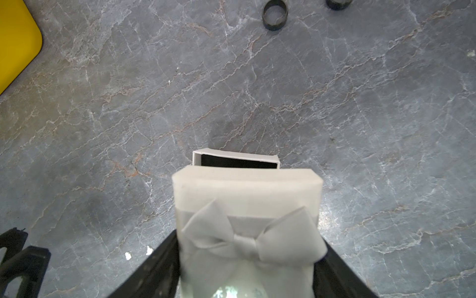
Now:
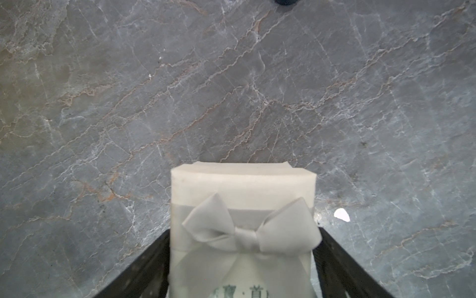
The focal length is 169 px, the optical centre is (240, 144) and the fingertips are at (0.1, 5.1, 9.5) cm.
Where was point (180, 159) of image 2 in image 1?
[189, 146]
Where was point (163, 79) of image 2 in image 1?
[178, 84]
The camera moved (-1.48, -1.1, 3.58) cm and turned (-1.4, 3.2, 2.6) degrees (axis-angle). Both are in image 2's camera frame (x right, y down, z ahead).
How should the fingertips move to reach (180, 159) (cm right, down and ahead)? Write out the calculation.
Match in image 1: (189, 146)
Lens distortion: small, but non-square pixels can throw off triangulation
Estimated depth ≈ 13.7 cm
Right of the camera = (x − centre x) × depth / focal length = (180 − 240) × 13.7 / 169 = -4.9 cm
Down from the camera = (y − centre y) × depth / focal length = (159 − 144) × 13.7 / 169 = 1.2 cm
From the fingertips = (right, down, depth) − fingertips = (-4.9, 1.2, 13.7) − (0.1, 5.1, 9.5) = (-5.0, -3.9, 4.2) cm
Between the fingers? no
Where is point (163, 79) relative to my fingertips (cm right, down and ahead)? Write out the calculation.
Match in image 1: (178, 84)
Lens distortion: small
Corrected for the turn = (178, 84) rotated by (1.4, -3.2, -2.6) degrees = (164, 81)
Shift in y = 81 − 79 = 2 px, too small to triangulate
Estimated depth ≈ 13.3 cm
Right of the camera ≈ -6.1 cm
Down from the camera ≈ -4.8 cm
From the fingertips = (right, down, depth) − fingertips = (-6.1, -4.8, 13.3) − (0.1, 5.1, 9.5) = (-6.2, -9.9, 3.8) cm
Between the fingers? no
